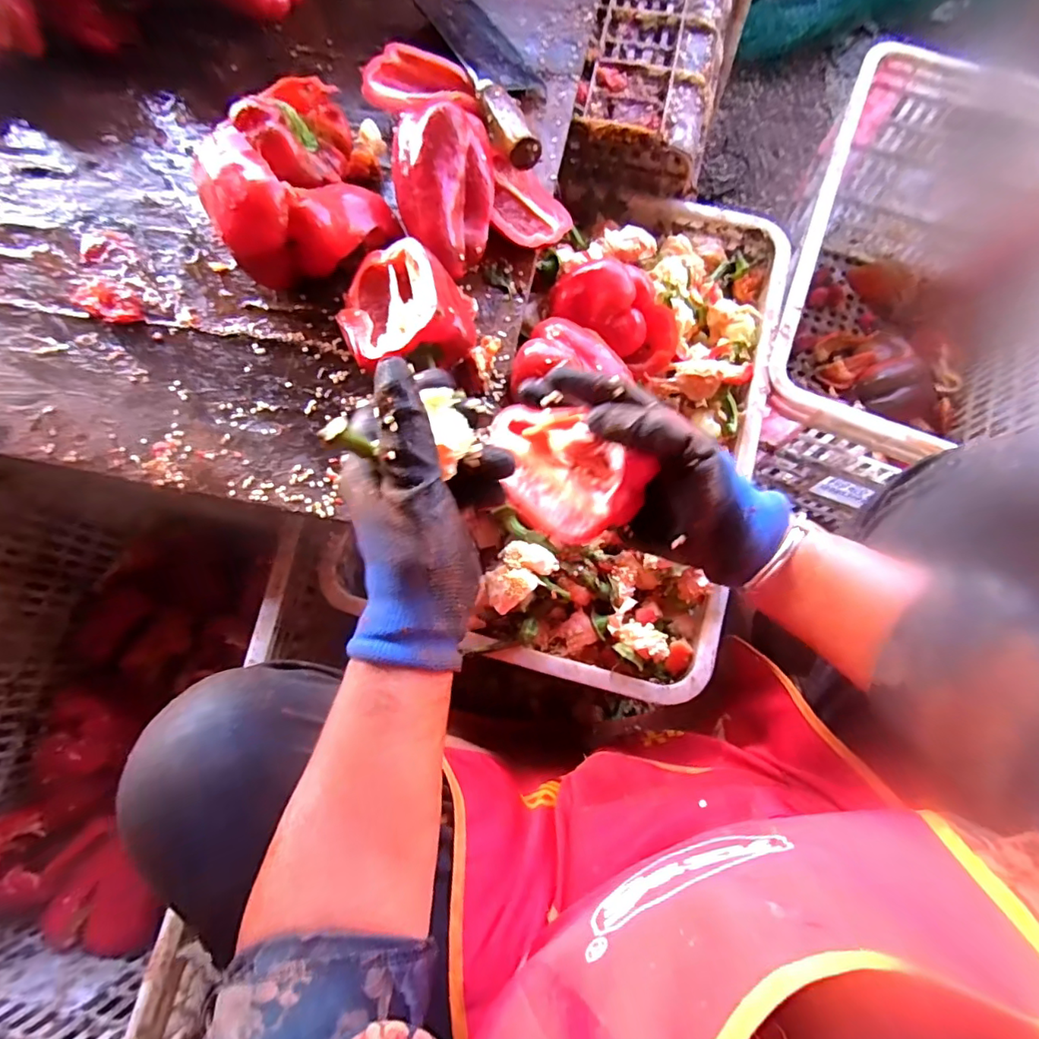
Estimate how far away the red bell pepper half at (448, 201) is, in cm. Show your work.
Opposite edges: (438, 102), (456, 279)
Real size ≈ 15.1 cm
Apparent size = √((456 - 438)² + (279 - 102)²) = 178 px
Focal length ≈ 550 px
Distance = focal length × real size / apparent size = 550 × 15.1 / 178 = 46.7 cm
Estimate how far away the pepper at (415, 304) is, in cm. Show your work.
Opposite edges: (336, 318), (476, 318)
Real size ≈ 11.1 cm
Apparent size = 476 - 336 = 140 px
Distance = focal length × real size / apparent size = 550 × 11.1 / 140 = 43.6 cm
